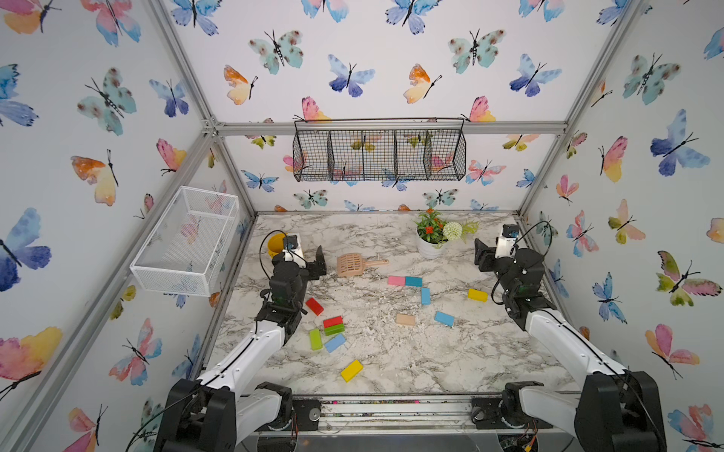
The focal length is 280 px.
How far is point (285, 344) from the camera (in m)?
0.610
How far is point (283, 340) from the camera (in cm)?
59.5
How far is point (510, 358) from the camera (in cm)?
85.3
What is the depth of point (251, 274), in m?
1.041
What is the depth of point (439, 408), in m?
0.770
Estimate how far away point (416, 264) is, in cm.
106.6
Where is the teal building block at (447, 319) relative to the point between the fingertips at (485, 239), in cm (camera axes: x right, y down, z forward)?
-9.3, 25.7, 8.3
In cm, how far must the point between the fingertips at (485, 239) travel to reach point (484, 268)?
10.7
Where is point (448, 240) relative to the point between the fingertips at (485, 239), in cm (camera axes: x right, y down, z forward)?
-7.3, 0.1, 13.4
